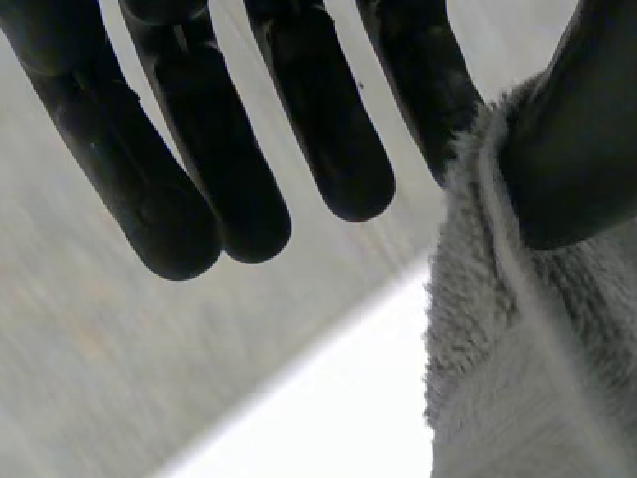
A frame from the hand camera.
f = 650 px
* **3D dist the point at (20, 344) to the point at (339, 398) (meters):** 0.308
* **the point at (491, 5) to the point at (362, 395) straight line (meters):** 0.483
* **the point at (20, 344) distance to camera (meters):** 0.627
* **the point at (119, 255) depth (meters):** 0.648
* **distance camera to the point at (491, 5) (meters):** 0.758
* **the point at (156, 358) z-depth (meters):** 0.666
